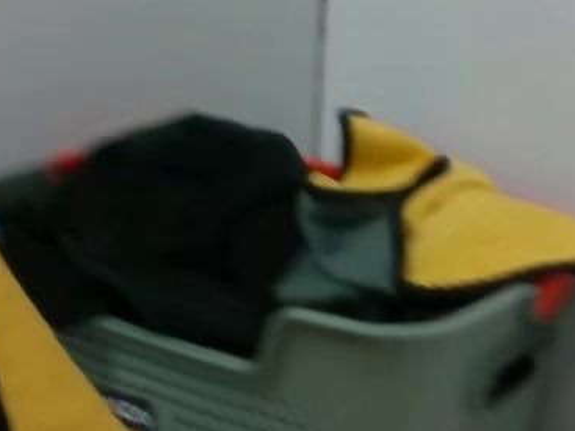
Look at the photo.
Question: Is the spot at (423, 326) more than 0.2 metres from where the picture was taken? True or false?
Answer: True

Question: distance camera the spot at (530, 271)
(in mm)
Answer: 501 millimetres

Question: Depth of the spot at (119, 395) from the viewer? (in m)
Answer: 0.527 metres

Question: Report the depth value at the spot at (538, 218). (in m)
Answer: 0.561 metres

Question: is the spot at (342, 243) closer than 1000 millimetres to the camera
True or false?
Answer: True

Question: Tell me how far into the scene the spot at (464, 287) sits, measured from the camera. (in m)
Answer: 0.502 metres

